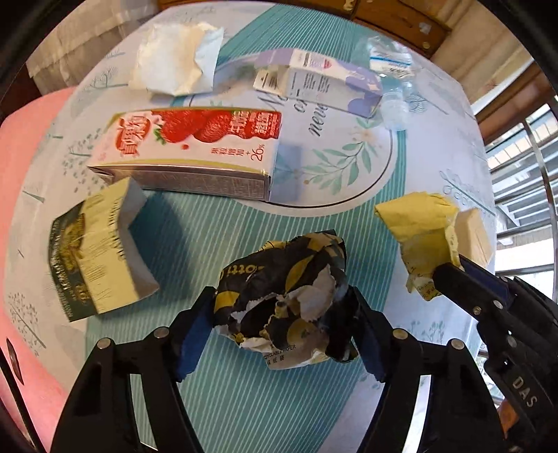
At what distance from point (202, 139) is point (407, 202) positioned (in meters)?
0.124

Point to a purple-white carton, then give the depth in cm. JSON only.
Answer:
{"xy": [327, 83], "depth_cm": 14.6}

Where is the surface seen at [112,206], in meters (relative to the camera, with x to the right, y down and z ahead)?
(-0.094, -0.017, 0.095)

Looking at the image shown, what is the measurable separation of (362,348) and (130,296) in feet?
0.393

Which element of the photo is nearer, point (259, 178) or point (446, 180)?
point (259, 178)

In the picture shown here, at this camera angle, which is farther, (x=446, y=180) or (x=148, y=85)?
(x=446, y=180)

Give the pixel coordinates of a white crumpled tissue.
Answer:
[174,59]

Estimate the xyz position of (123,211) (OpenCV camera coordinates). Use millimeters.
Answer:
(-88, -14, 98)

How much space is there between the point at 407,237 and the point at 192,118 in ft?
0.481

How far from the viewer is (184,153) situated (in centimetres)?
10.7

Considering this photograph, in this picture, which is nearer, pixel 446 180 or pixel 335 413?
pixel 335 413

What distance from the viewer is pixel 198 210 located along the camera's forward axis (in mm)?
143

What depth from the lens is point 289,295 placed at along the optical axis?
81 millimetres

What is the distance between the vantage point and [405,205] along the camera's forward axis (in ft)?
0.353

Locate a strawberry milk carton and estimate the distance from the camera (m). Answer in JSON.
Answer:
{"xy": [195, 153], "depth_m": 0.107}

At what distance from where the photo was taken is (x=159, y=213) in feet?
0.458

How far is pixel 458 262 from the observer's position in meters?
0.096

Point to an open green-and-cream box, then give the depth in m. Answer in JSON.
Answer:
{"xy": [93, 251], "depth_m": 0.088}

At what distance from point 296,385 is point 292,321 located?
87 mm

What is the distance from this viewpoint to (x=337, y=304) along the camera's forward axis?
0.286ft

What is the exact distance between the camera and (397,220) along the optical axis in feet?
0.361

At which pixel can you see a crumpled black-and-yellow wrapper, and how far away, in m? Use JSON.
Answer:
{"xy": [286, 296], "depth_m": 0.082}
